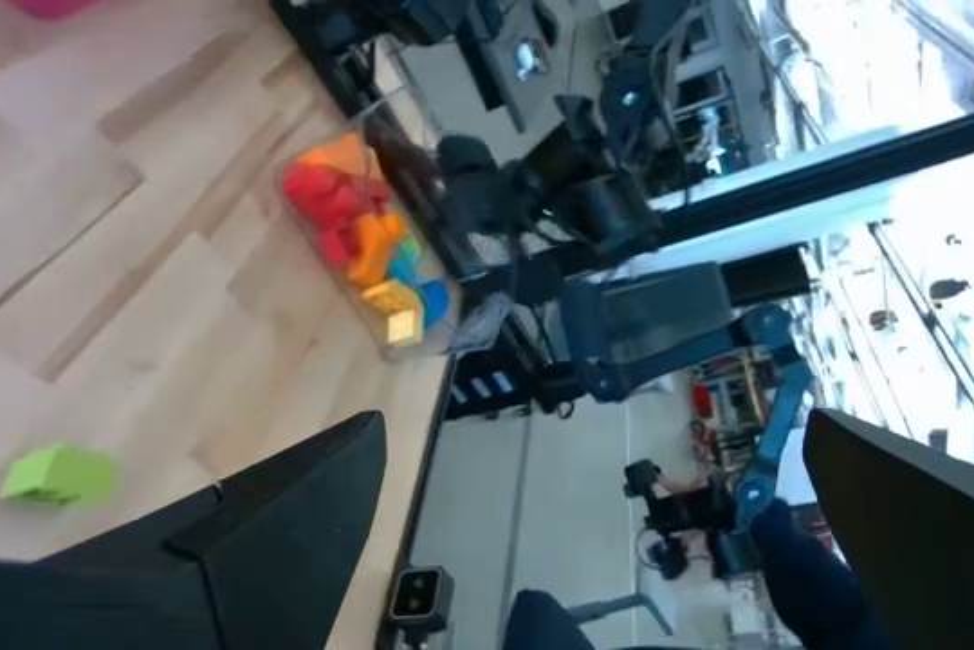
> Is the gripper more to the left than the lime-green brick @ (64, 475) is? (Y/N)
N
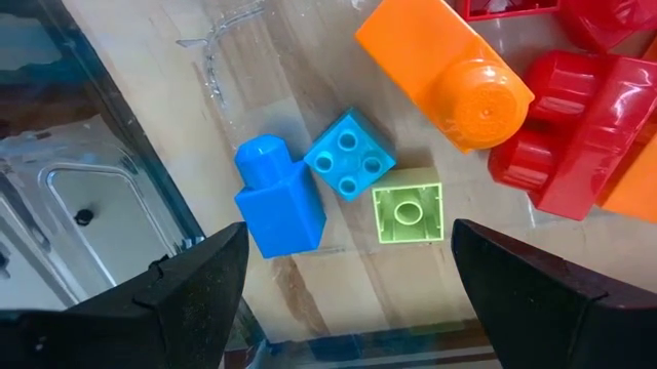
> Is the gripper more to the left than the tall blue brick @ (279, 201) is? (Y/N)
N
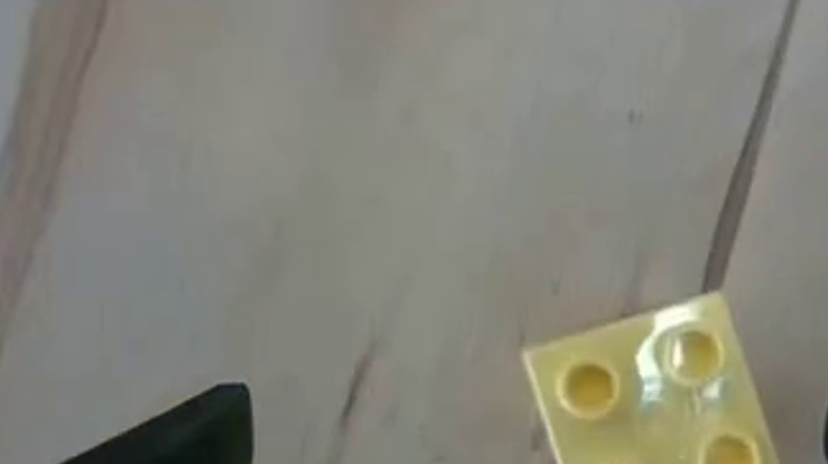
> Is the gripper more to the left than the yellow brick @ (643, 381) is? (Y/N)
Y
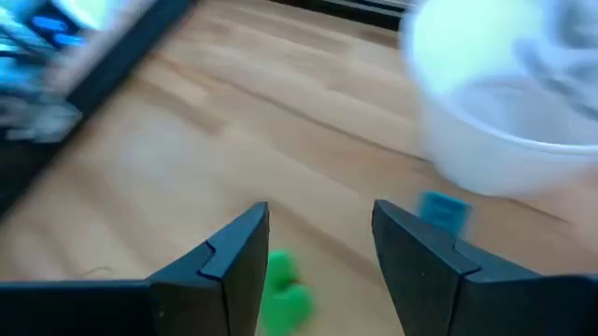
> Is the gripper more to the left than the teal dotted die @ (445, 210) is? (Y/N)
Y
